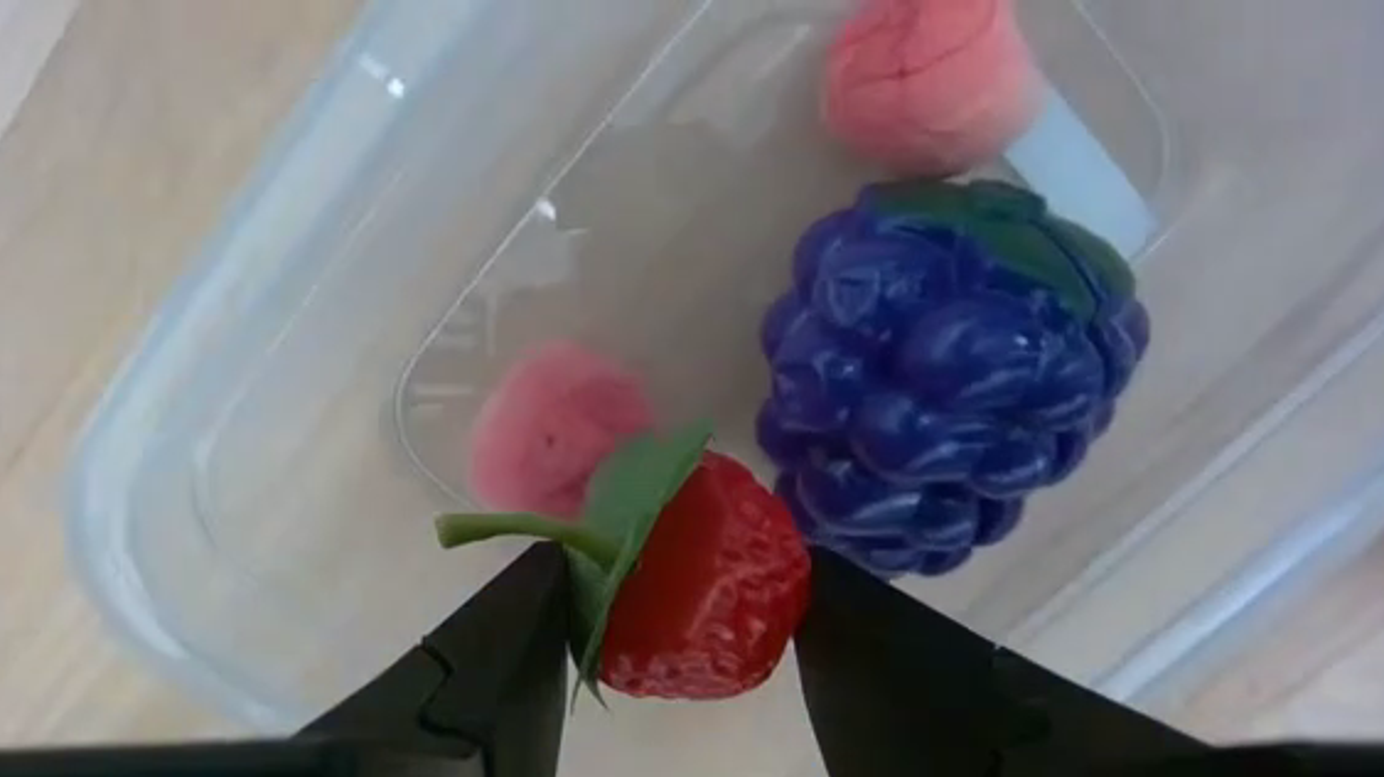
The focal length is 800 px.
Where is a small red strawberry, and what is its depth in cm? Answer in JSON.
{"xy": [682, 542], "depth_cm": 9.5}
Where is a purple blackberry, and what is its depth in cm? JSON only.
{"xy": [955, 328], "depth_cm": 9.4}
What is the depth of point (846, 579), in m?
0.093
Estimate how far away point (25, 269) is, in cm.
13.4
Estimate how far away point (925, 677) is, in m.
0.070
